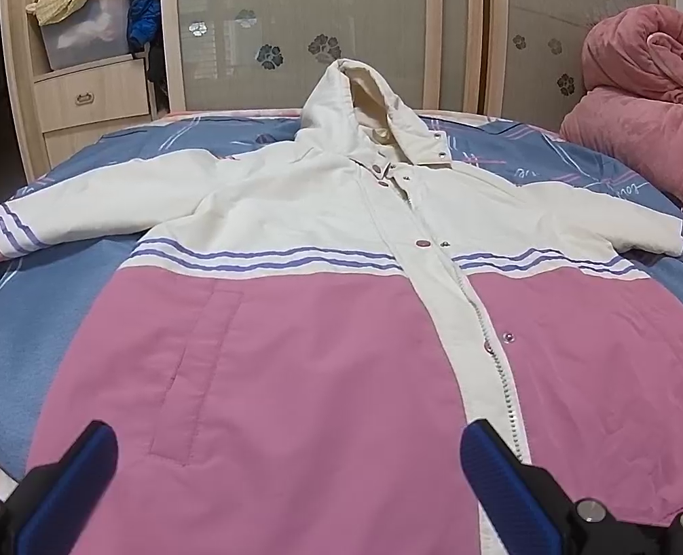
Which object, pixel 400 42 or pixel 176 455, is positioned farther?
pixel 400 42

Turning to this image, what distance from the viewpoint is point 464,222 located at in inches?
18.21

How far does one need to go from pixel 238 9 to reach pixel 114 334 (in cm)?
112.7

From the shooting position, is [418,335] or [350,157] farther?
[350,157]

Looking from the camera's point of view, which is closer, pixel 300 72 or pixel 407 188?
pixel 407 188

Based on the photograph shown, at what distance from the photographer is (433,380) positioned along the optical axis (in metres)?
0.241

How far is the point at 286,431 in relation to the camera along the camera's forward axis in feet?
0.658

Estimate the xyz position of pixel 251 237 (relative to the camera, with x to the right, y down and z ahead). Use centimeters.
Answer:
(-8.2, -3.8, 37.5)

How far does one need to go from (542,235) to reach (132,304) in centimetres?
43.0

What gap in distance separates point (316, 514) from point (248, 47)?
1.218 metres

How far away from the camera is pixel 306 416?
0.683ft

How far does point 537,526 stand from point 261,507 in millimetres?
139

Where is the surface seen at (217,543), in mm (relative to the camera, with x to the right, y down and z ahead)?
(-53, 119, 154)

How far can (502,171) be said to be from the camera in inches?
27.07

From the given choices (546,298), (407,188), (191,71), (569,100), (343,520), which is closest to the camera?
(343,520)

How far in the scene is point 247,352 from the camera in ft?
0.785

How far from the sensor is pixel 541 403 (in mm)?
235

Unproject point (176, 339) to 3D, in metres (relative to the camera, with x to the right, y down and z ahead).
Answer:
(-0.102, 0.038, 0.241)

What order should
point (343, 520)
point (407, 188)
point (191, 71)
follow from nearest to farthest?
point (343, 520) → point (407, 188) → point (191, 71)

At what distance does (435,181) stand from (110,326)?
0.456m

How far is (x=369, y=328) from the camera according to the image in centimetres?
26.9

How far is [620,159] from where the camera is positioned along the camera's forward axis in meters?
0.824

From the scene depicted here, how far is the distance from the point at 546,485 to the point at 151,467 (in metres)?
0.178
